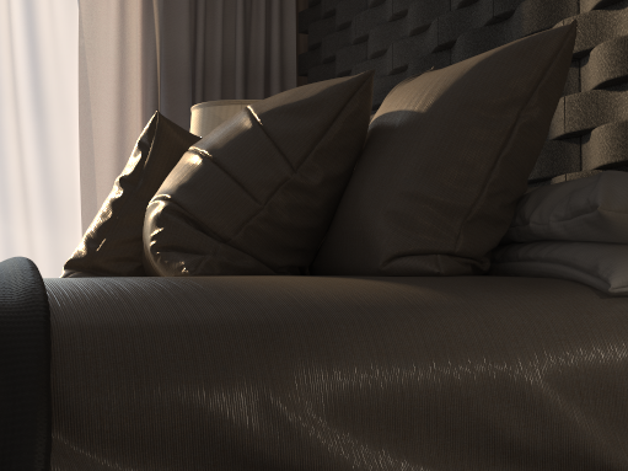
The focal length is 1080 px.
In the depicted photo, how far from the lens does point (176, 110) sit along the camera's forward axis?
4842 mm

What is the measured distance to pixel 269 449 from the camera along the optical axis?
135cm

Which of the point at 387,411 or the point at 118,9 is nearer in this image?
the point at 387,411

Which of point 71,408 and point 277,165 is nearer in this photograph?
point 71,408

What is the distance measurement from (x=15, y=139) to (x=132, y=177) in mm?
2259

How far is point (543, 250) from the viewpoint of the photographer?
1900 mm

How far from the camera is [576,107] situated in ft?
8.69

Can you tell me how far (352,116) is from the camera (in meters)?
2.05

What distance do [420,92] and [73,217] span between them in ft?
9.54

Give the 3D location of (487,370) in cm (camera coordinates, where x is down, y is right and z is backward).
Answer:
(18, 24, -146)

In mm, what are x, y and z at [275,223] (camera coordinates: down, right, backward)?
(-24, -70, -2067)

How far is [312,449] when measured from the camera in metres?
1.36

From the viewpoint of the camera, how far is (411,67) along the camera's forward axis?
3.69 m

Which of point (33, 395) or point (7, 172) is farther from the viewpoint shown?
point (7, 172)

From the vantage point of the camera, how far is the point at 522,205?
2037 millimetres

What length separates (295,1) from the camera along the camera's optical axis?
5254mm

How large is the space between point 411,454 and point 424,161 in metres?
0.67

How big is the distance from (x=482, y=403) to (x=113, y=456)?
479 millimetres

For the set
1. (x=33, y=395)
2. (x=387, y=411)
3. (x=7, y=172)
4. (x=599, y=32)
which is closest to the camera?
(x=33, y=395)

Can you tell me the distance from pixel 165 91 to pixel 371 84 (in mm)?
2941

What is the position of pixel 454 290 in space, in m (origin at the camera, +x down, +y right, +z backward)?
(0.08, 0.21, -1.63)

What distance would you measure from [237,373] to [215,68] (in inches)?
146

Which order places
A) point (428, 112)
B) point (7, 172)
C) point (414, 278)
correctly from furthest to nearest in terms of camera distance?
point (7, 172) → point (428, 112) → point (414, 278)
